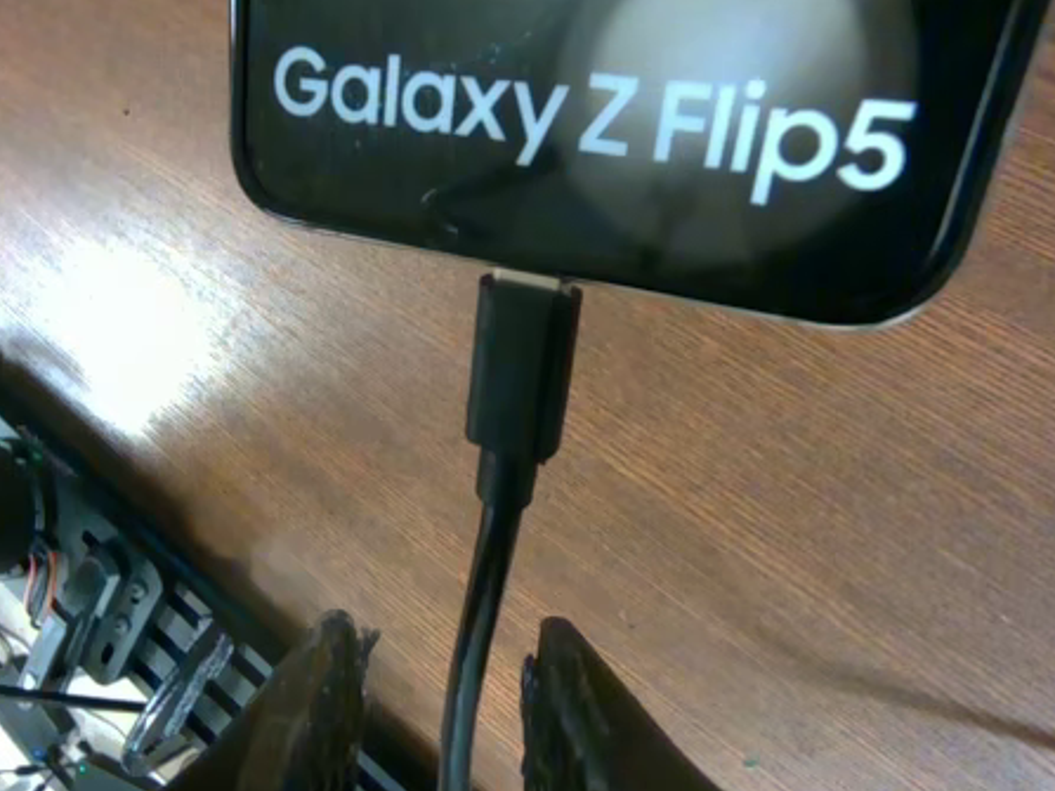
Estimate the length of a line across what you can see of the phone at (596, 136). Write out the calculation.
Actual span: about 6.8 cm
Edge pixels: (232, 136), (1004, 136)
Span in pixels = 1004 - 232 = 772 px
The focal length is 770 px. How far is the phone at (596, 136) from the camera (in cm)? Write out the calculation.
Distance = focal length * actual span / span in pixels = 770 * 6.8 / 772 = 6.8 cm
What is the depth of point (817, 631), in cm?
26.6
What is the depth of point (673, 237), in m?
0.065
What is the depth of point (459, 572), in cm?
31.8
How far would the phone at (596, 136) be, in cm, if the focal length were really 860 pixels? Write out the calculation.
Distance = focal length * actual span / span in pixels = 860 * 6.8 / 772 = 7.6 cm
